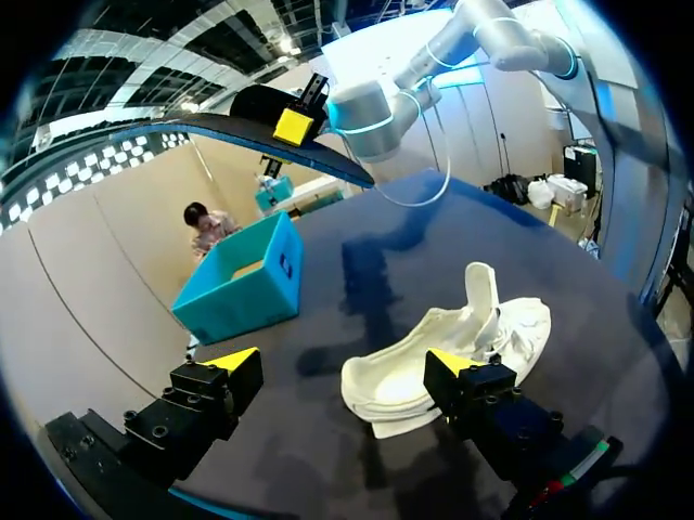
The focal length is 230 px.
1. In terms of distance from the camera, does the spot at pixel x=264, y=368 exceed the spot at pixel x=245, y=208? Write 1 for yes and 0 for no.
0
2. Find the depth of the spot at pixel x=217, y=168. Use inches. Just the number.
89.4
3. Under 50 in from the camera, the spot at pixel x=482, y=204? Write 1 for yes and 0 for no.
1
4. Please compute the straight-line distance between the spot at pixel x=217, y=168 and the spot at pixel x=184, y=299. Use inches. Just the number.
96.0
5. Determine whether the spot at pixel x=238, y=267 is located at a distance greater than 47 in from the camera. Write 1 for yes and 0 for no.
0
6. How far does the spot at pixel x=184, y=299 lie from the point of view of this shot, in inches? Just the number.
19.6
